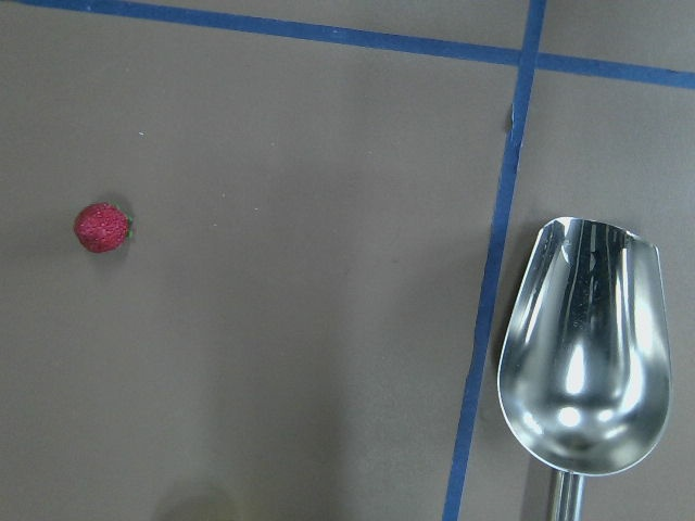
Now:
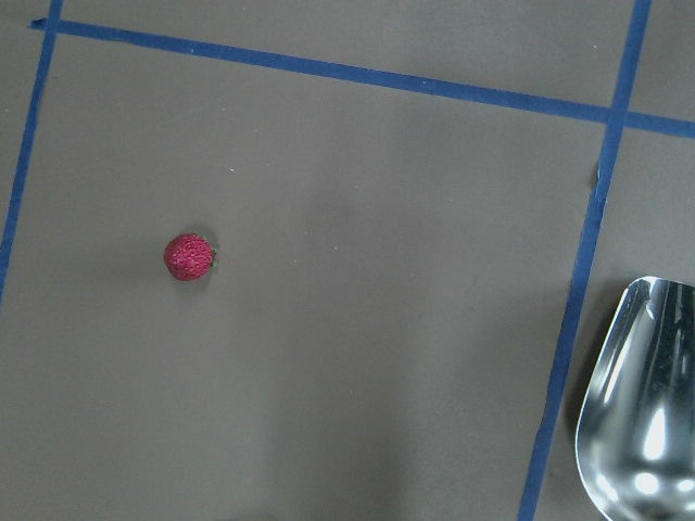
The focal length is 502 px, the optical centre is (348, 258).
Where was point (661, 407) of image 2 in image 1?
[581, 343]
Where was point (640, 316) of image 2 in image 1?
[556, 256]
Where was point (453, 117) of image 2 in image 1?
[366, 67]
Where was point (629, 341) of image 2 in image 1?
[547, 281]
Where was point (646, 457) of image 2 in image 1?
[568, 392]
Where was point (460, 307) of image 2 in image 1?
[385, 260]
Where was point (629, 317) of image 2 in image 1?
[546, 258]
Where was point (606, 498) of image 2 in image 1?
[533, 434]
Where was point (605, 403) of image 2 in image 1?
[526, 343]
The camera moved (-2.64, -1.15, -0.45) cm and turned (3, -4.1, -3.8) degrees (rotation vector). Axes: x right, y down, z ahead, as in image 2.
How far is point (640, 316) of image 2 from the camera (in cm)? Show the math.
In image 1: (556, 256)
Lens distortion: small
Without the rotation = (556, 256) rotated by (-3, 4.1, 3.8) degrees = (599, 298)
Shift in x = 599 - 640 = -41 px
Pixels from centre = 599 - 348 = 251 px
Depth = (focal length * move right - pixels from centre * move ahead) / shift = (502 * (-2.64) - 251 * (-0.45)) / (-41) = (-1325.28 - (-112.95)) / (-41) = -1212.33 / (-41) = 29.6 cm
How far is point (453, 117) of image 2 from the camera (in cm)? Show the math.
In image 1: (366, 67)
Lens distortion: small
Without the rotation = (366, 67) rotated by (-3, 4.1, 3.8) degrees = (413, 98)
Shift in x = 413 - 453 = -40 px
Pixels from centre = 413 - 348 = 65 px
Depth = (focal length * move right - pixels from centre * move ahead) / shift = (502 * (-2.64) - 65 * (-0.45)) / (-40) = (-1325.28 - (-29.25)) / (-40) = -1296.03 / (-40) = 32.4 cm
